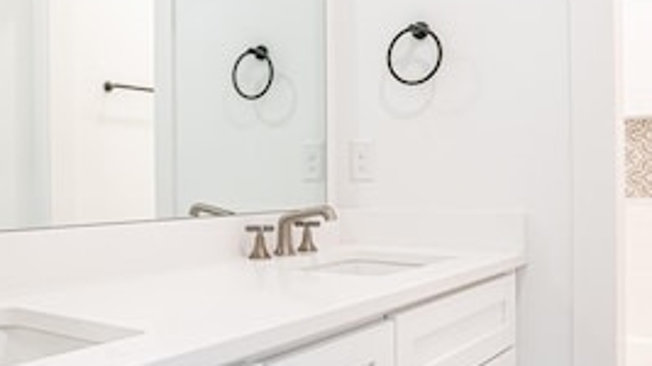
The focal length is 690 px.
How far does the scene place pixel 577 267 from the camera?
1.70 m

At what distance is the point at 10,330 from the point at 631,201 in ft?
9.39

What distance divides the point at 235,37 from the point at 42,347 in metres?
1.01

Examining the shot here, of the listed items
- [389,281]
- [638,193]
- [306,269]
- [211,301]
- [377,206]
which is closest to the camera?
[211,301]

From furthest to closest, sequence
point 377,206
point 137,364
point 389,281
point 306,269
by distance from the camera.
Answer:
point 377,206, point 306,269, point 389,281, point 137,364

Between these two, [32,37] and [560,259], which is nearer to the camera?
[32,37]

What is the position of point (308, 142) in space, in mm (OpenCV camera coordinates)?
(-54, -115, 1962)

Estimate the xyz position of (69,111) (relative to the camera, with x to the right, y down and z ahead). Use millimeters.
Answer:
(-498, -140, 1297)

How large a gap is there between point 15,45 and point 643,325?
292cm

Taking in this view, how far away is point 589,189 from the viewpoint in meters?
1.68

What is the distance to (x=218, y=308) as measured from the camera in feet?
3.28

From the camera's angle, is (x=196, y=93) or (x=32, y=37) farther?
(x=196, y=93)

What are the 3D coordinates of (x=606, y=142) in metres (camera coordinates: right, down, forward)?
(0.64, -0.09, 1.66)

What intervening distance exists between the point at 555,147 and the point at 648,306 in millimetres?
1805

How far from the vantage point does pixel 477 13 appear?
1.81m

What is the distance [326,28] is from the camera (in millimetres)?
2007

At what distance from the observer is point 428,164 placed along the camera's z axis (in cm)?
188

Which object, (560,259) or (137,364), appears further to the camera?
(560,259)

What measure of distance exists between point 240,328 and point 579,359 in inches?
44.2

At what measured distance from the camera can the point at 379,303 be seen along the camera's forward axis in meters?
1.11

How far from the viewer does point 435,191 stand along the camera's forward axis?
6.13ft

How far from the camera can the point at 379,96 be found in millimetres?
1960

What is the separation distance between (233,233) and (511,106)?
0.76 meters
